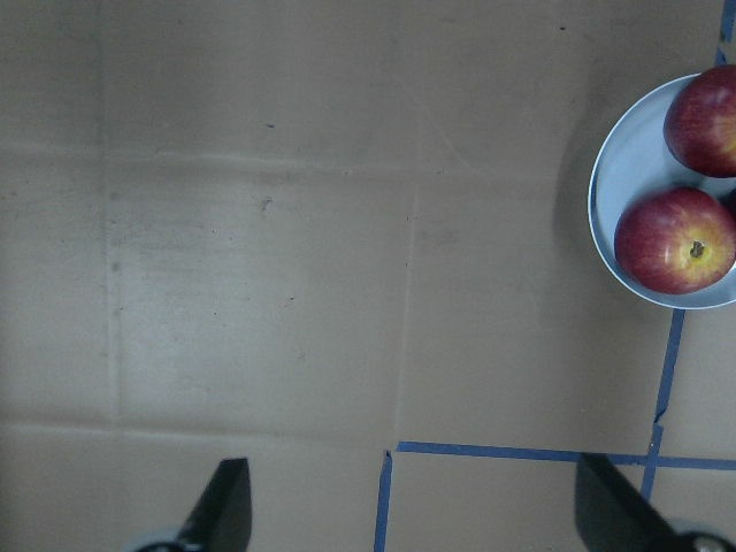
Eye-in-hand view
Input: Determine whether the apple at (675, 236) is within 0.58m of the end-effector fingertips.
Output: Yes.
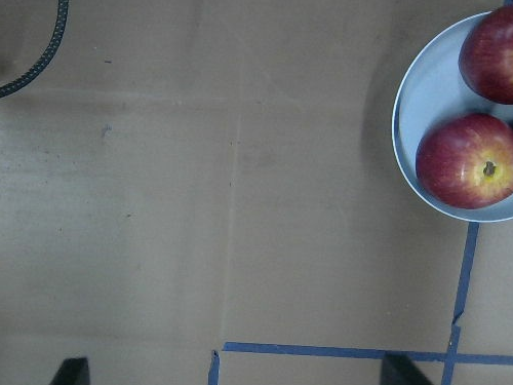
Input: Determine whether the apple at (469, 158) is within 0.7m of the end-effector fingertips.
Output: Yes.
